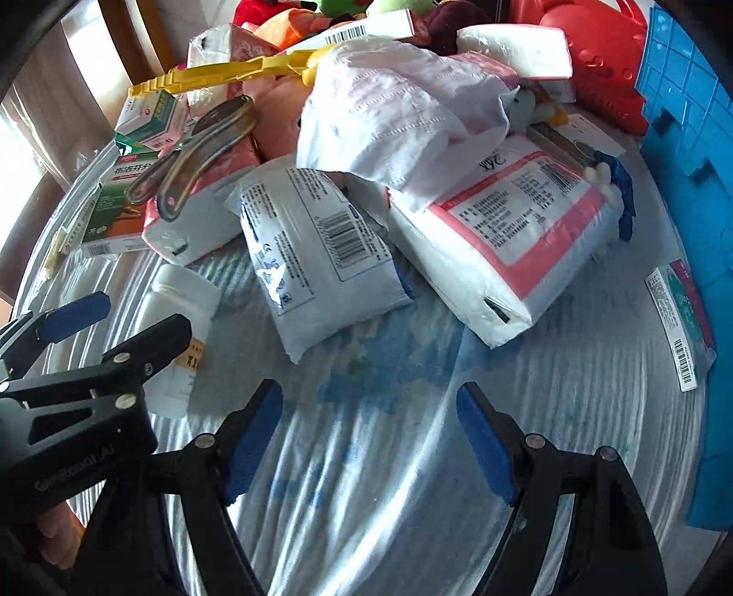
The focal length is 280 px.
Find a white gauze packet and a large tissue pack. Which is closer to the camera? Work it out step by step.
White gauze packet: pixel (316, 257), depth ≈ 13.2 cm
Large tissue pack: pixel (509, 243), depth ≈ 10.6 cm
Compare the depths: 10.6 < 13.2
Closer: large tissue pack
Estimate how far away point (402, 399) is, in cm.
13.4
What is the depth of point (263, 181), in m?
0.134
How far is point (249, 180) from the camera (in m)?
0.136
